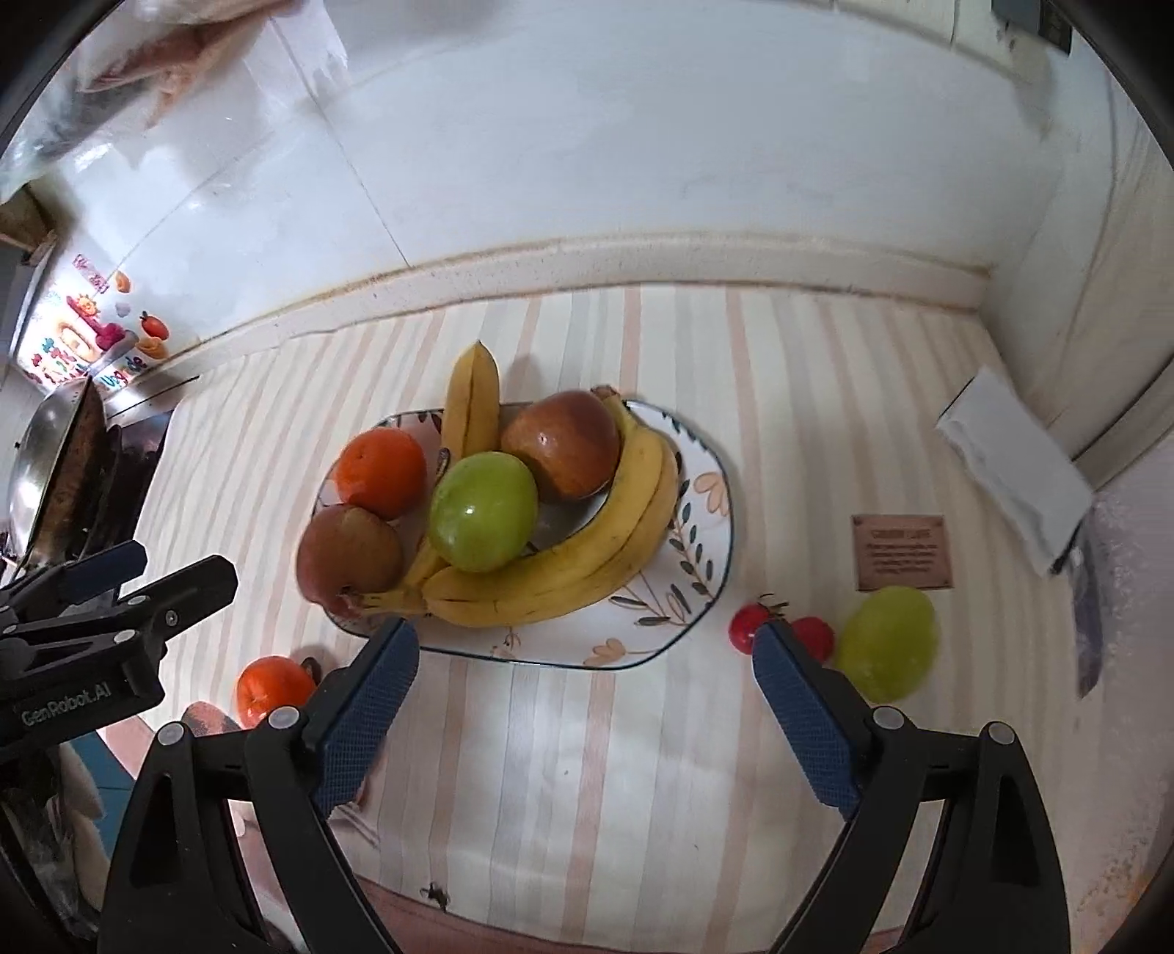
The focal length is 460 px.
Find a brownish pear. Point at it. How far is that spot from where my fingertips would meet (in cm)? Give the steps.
Where the fingertips would meet: at (588, 624), depth ~ 12.9 cm
Brownish pear: at (560, 444), depth ~ 22.4 cm
Forward = object depth - fingertip depth = 22.4 - 12.9 = 9.5 cm
Right of the fingertips ~ -1.3 cm
Down from the fingertips ~ -6.4 cm
Distance = sqrt(forward**2 + right**2 + down**2) = sqrt(9.5**2 + (-1.3)**2 + (-6.4)**2) = 11.5 cm
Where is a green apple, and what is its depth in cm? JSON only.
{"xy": [481, 511], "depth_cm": 20.1}
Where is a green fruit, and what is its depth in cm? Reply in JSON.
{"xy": [888, 641], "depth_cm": 17.6}
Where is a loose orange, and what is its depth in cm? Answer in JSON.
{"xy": [273, 688], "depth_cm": 21.7}
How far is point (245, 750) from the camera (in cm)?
5.6
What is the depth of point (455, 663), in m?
0.253
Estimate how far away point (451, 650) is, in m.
0.229
